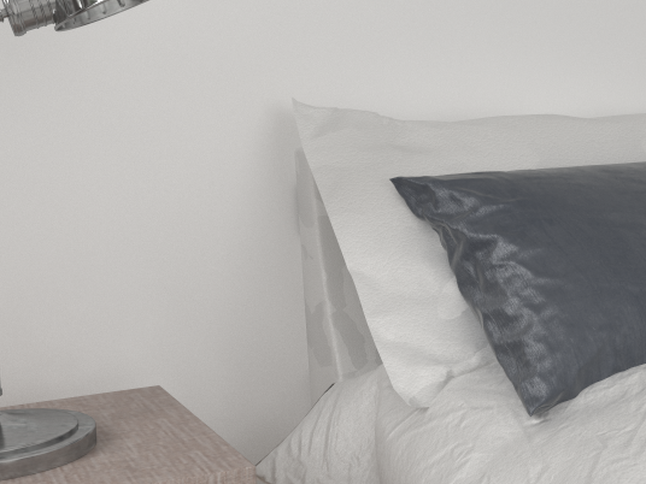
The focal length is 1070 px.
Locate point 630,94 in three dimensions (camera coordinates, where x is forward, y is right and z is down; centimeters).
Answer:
(232, 66, -32)

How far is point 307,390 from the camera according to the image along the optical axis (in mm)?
2084

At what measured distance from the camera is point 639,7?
2.32m

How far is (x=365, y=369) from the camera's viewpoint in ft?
6.38

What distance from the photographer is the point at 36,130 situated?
6.11 feet

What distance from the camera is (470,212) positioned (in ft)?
5.45

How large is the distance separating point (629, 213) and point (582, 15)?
758mm

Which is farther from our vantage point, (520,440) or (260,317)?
(260,317)

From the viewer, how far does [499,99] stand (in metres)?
2.20

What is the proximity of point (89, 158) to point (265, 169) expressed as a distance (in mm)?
334

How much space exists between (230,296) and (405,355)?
50 cm

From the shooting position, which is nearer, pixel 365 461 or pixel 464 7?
pixel 365 461

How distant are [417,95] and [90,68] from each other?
0.65 metres

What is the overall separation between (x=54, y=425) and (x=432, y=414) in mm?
536

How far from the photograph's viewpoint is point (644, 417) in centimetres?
138

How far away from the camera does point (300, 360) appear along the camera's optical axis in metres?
2.08

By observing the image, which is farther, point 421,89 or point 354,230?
point 421,89

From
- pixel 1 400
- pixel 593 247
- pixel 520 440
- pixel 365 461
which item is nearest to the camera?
pixel 520 440

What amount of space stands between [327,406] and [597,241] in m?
0.55

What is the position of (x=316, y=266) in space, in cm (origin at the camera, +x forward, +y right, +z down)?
(197, -1, 4)

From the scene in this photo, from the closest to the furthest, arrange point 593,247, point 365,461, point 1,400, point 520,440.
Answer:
point 520,440
point 593,247
point 365,461
point 1,400

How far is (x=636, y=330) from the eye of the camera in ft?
4.97

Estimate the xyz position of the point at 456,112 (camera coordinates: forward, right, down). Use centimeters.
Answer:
(217, 27, -26)
